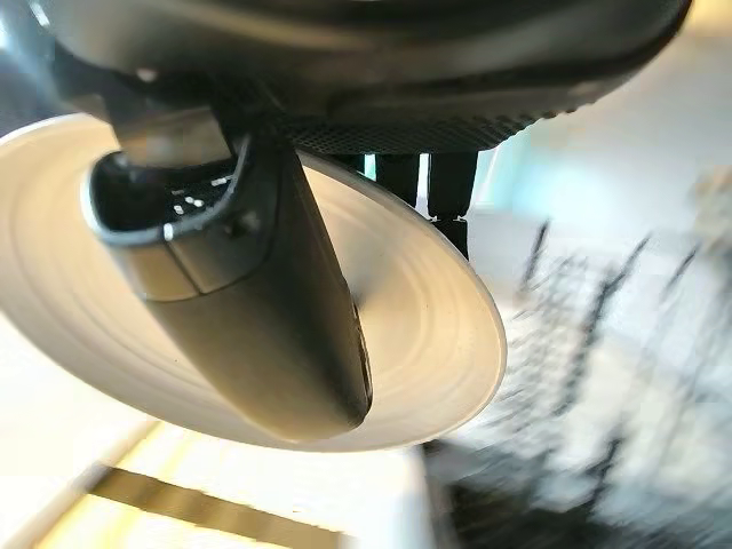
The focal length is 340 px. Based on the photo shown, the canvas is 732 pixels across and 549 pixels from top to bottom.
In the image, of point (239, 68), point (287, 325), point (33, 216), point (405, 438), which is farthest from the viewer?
point (405, 438)

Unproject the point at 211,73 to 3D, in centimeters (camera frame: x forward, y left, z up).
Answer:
(4.4, 2.0, 2.7)

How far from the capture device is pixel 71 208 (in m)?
0.13

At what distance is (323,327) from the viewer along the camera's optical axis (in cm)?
7.3

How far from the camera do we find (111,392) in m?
0.19

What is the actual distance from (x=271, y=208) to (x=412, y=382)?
0.496 ft

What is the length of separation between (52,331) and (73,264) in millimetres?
43

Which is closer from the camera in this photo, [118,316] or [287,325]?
[287,325]

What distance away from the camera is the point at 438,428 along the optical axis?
192 mm

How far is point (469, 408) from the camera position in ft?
0.57

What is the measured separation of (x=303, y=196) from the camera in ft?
0.20

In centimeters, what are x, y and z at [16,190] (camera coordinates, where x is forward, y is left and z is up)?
(11.7, 12.0, 3.3)

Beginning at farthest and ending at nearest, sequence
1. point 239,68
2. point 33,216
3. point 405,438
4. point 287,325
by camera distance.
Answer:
point 405,438
point 33,216
point 287,325
point 239,68

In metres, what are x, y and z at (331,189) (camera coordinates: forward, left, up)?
(0.110, 0.011, 0.031)

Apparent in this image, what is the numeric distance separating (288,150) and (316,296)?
2.7 cm

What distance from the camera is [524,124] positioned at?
0.06m

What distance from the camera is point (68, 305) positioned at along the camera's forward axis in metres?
0.17

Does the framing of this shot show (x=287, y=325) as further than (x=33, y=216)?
No

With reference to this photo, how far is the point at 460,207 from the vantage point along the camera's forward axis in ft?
0.41

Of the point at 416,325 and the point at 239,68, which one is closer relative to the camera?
the point at 239,68

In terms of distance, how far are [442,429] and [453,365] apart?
47mm

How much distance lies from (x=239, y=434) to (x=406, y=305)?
0.15 metres

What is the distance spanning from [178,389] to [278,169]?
7.74 inches
